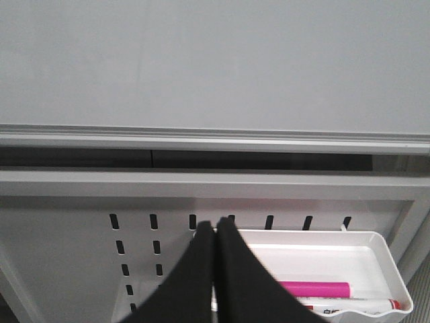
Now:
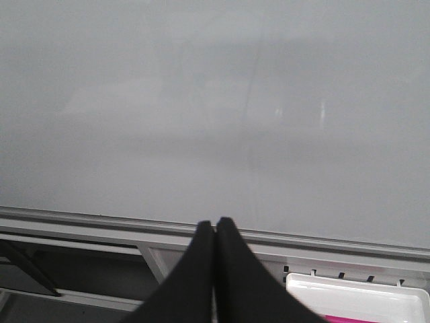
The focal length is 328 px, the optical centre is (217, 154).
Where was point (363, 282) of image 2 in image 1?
[299, 231]
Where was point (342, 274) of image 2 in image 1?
[271, 218]
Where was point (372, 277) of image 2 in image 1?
[310, 219]
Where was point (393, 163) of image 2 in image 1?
out of view
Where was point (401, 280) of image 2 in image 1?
[347, 220]
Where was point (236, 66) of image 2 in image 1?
out of view
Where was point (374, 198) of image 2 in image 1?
[315, 22]
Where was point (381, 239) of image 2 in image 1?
[324, 122]
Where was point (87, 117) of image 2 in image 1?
out of view
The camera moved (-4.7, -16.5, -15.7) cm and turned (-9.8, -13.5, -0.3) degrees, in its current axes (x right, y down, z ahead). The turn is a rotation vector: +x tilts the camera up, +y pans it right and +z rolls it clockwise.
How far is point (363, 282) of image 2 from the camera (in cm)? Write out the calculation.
In image 1: (299, 231)
Lens distortion: small
With the camera's turn undone = (299, 231) rotated by (9.8, 13.5, 0.3) degrees = (384, 178)
Disparity in y = 178 − 282 = -104 px
Pixels from centre = 178 − 154 = 24 px
Depth = (focal length × move down − pixels from centre × move ahead) ÷ disparity = (328 × (-16.5) − 24 × (-15.7)) ÷ (-104) = (-5412 − (-376.8)) ÷ (-104) = -5035.2 ÷ (-104) = 48.4 cm
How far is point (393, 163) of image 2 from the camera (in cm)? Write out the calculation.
In image 1: out of view, so can't triangulate
Estimated depth ≈ 29.9 cm
